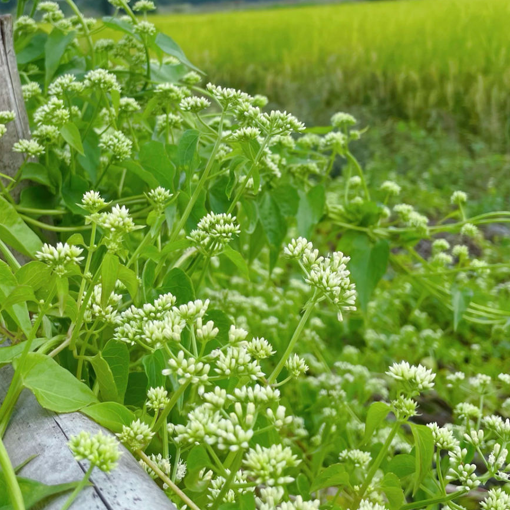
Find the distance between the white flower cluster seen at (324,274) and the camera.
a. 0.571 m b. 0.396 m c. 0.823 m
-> b
